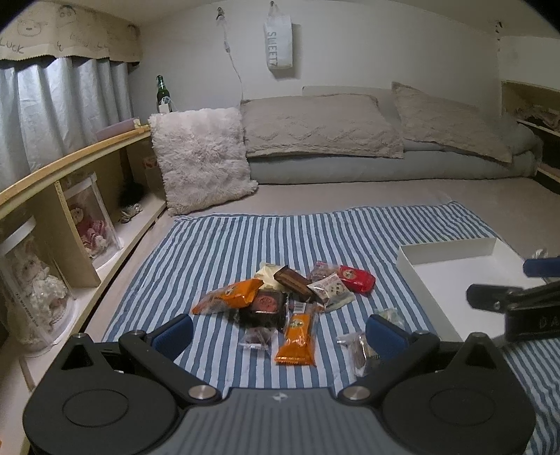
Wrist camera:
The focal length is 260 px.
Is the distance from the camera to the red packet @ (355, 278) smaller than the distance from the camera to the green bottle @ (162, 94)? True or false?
true

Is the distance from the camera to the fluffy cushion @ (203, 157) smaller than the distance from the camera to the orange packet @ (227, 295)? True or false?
false

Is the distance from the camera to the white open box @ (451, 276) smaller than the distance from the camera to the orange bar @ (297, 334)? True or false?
false

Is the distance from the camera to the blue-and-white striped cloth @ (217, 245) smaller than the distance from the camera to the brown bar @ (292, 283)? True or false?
false

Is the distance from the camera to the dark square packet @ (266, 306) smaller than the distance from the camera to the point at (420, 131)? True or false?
true

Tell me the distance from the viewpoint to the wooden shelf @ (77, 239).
421 millimeters

